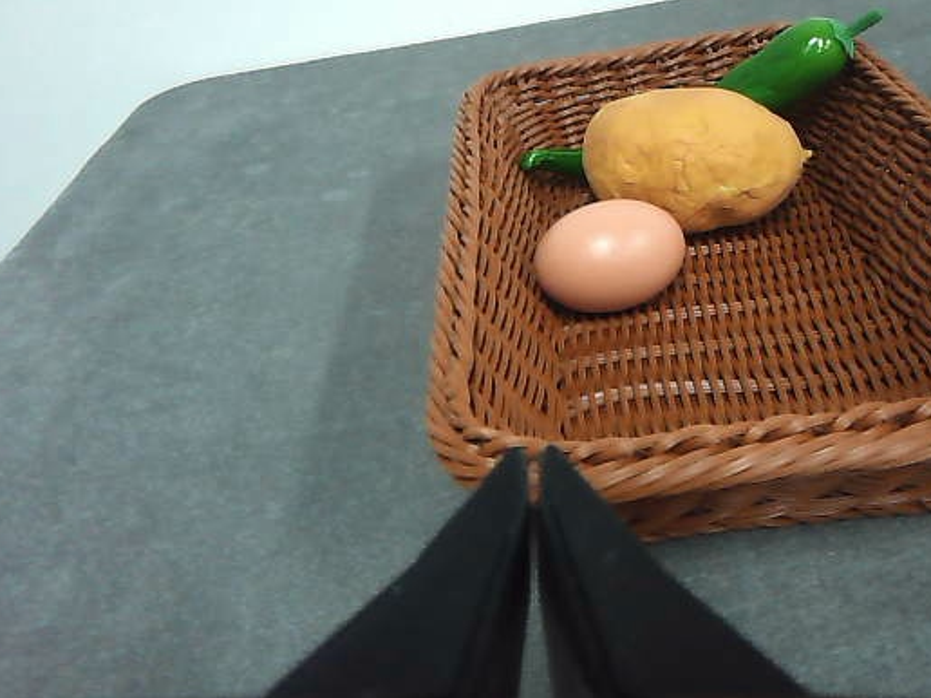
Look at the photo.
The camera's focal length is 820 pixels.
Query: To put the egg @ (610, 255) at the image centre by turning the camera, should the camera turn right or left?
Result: Right.
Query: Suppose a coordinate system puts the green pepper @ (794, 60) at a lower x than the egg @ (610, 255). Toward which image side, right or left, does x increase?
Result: Left.
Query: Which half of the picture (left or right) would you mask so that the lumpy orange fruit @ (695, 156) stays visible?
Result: Left.
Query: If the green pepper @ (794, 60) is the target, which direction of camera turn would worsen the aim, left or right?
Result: Left.
